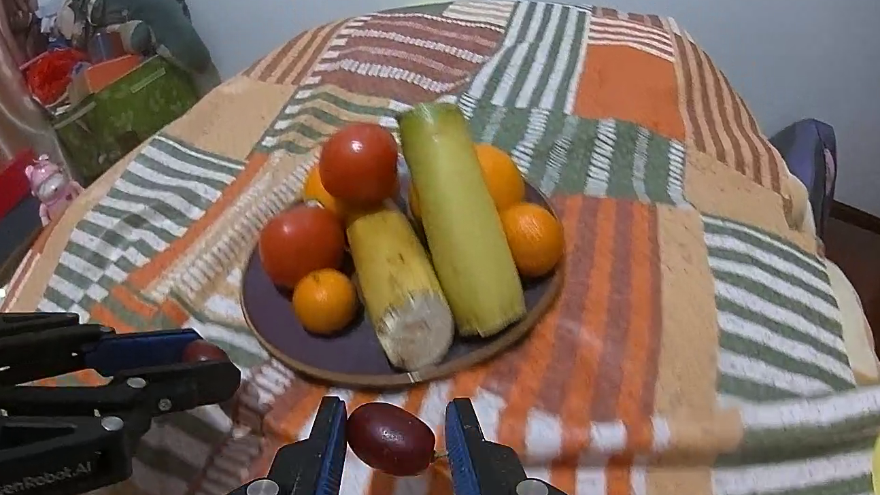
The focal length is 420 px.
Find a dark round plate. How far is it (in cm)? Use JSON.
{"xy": [349, 357], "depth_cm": 20.0}
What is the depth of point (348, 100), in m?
0.395
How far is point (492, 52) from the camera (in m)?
0.417
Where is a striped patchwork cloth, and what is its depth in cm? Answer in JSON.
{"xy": [689, 376], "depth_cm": 16.0}
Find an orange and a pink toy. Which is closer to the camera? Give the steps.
Orange: at (534, 232), depth ≈ 19.1 cm
Pink toy: at (50, 183), depth ≈ 67.8 cm
Comparison: 19.1 < 67.8
Closer: orange
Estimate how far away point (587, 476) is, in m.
0.145
